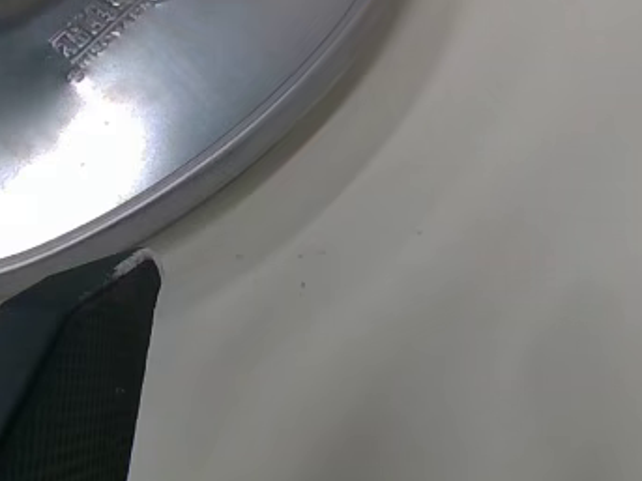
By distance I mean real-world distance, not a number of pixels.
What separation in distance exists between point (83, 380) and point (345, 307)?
85 millimetres

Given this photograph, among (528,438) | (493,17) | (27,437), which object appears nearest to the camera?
(27,437)

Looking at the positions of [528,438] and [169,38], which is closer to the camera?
[528,438]

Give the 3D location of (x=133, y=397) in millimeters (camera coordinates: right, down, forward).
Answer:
(-23, 19, 90)

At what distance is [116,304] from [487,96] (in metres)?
0.113

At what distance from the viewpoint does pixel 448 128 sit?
16.8cm

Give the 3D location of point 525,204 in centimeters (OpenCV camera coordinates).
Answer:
(4.5, -0.8, 15.9)

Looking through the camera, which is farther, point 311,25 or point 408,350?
point 311,25

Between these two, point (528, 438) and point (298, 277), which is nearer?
point (528, 438)

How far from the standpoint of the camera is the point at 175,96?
174 mm

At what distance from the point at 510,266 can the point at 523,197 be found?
0.056ft

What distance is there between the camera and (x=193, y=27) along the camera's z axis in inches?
7.12

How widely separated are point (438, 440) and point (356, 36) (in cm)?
8.4

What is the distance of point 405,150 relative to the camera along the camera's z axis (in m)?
0.166

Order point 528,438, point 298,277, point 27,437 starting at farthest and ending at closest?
point 298,277 > point 528,438 > point 27,437

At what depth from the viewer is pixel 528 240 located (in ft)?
0.511

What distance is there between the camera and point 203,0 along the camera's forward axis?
0.602 ft

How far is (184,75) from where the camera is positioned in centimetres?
17.6

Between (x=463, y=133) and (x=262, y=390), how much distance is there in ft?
0.239

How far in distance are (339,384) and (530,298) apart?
0.142 feet

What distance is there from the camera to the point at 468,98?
0.558 feet

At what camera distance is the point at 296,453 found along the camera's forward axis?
0.141 m

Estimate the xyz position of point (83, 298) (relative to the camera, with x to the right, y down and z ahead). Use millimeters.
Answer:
(-24, 6, 76)
